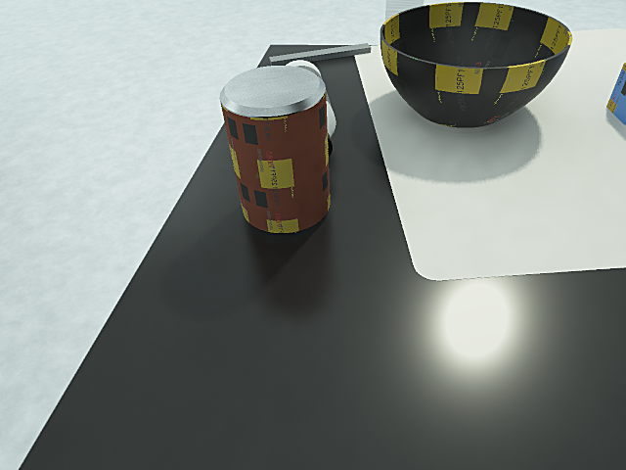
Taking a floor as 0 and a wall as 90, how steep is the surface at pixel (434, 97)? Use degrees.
67
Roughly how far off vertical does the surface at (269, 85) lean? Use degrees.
90
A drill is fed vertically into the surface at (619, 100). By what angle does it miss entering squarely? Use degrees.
90
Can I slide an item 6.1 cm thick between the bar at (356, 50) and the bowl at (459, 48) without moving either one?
Yes.
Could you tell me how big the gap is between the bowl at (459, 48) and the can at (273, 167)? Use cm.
12.0
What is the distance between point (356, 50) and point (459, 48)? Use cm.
14.2
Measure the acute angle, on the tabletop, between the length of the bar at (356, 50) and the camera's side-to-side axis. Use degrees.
13
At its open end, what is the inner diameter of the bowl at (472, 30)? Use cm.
17.5
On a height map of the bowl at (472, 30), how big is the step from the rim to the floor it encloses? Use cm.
7.4
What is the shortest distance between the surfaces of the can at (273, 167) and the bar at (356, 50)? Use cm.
25.9
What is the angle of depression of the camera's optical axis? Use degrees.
43
